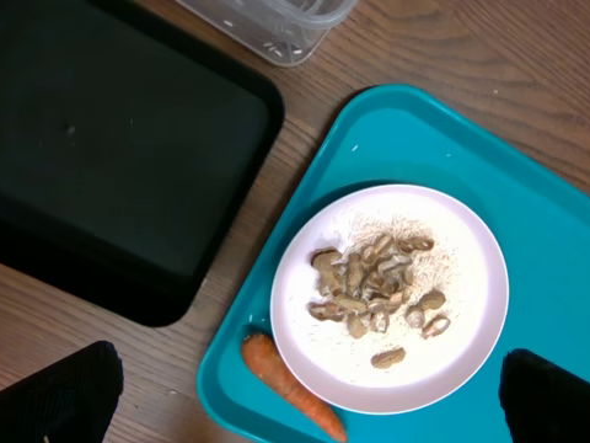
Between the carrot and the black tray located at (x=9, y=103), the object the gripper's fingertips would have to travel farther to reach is the black tray.
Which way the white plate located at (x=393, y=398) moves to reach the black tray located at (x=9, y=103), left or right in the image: left.
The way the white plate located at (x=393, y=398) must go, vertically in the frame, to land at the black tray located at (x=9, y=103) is up.
